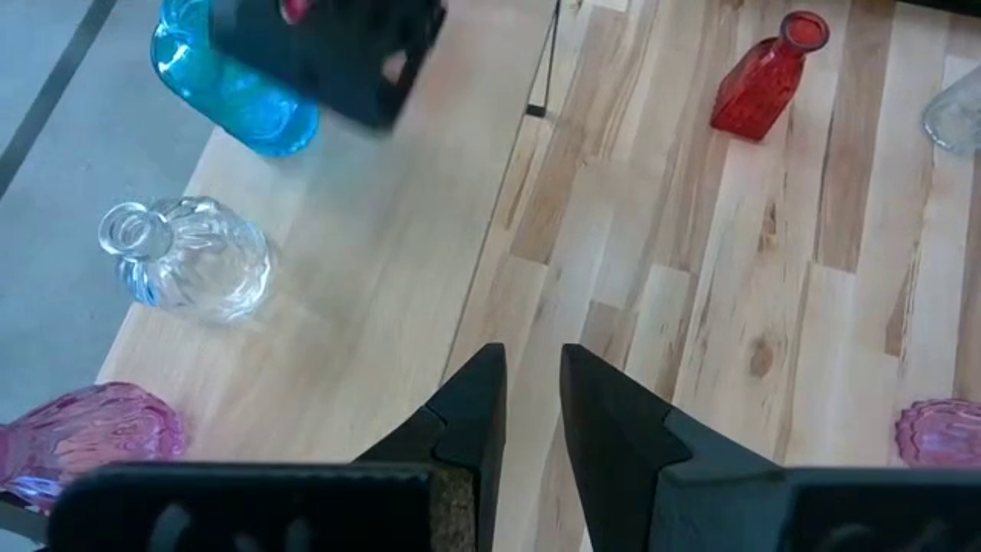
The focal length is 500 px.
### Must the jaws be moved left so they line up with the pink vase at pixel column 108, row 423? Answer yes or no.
yes

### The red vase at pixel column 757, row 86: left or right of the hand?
right

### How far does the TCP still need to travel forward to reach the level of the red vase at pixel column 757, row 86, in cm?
about 36.3 cm

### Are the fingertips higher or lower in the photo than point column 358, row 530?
higher

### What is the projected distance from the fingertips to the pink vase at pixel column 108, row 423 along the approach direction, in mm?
about 99 mm

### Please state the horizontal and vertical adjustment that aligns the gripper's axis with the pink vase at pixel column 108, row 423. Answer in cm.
left by 19.5 cm, down by 8.9 cm

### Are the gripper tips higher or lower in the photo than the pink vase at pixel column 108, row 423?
higher

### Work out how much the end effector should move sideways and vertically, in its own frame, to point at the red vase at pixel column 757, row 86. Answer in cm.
right by 21.7 cm, up by 6.8 cm

